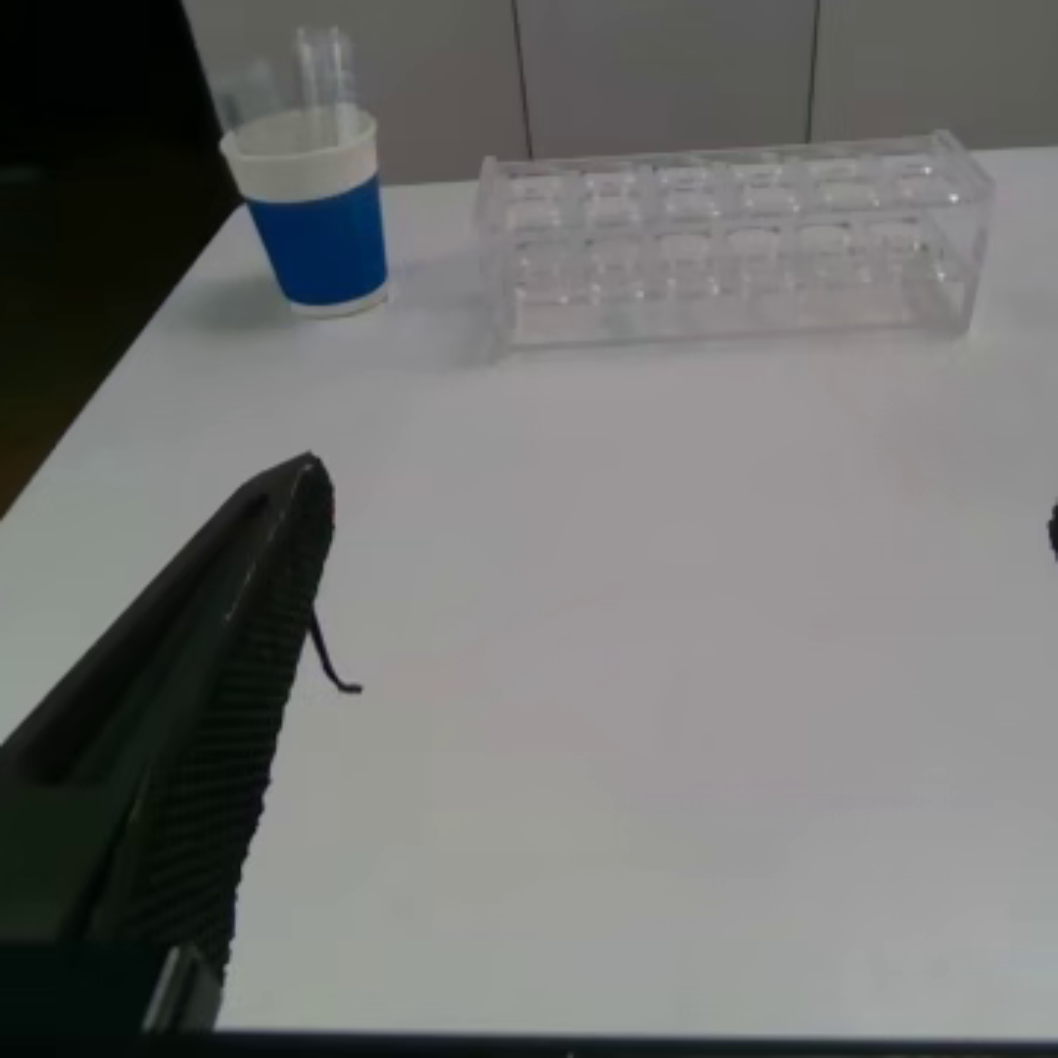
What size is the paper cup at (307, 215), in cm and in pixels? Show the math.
Actual size ≈ 10.5 cm
Endpoints: (294, 110), (320, 317)
Size in the image = sqrt((320 - 294)^2 + (317 - 110)^2) = 209 px
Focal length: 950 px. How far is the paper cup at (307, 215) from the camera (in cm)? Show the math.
Distance = focal length * actual size / size in the image = 950 * 10.5 / 209 = 47.7 cm
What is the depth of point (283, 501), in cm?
10.4
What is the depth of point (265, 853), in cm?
27.6
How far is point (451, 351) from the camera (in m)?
0.483
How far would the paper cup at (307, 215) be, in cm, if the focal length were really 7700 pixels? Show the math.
Distance = focal length * actual size / size in the image = 7700 * 10.5 / 209 = 386.8 cm
